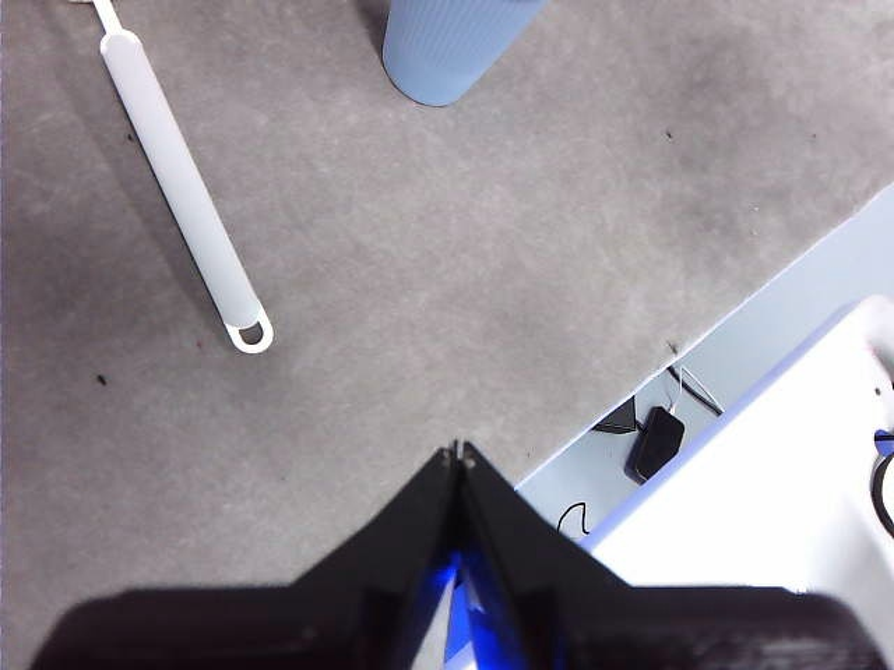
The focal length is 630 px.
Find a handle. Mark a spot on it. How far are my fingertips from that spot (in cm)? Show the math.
Where the fingertips would meet: pixel (457, 464), depth ≈ 13.3 cm
Handle: pixel (122, 52), depth ≈ 29.8 cm
Forward = object depth − fingertip depth = 29.8 − 13.3 = 16.5 cm
Right of the fingertips ≈ -15.7 cm
Down from the fingertips ≈ -16.0 cm
Total distance = √(forward² + right² + down²) = √(16.5² + (-15.7)² + (-16.0)²) = 27.8 cm
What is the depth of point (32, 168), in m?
0.295
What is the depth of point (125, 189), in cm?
30.8
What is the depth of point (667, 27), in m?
0.489
